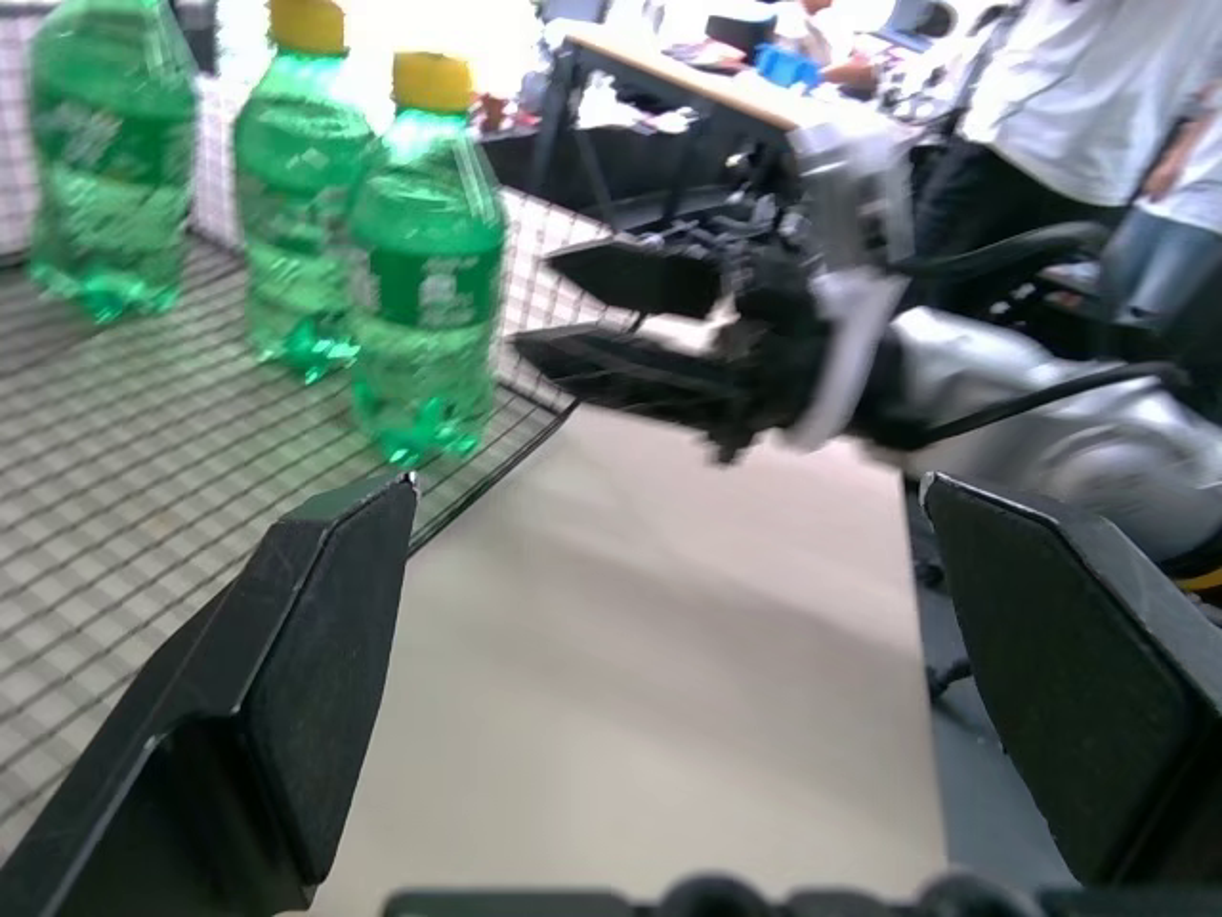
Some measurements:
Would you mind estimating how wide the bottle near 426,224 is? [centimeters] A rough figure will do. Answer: 5 centimeters wide.
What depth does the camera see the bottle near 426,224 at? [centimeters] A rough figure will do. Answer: That's 27 centimeters.
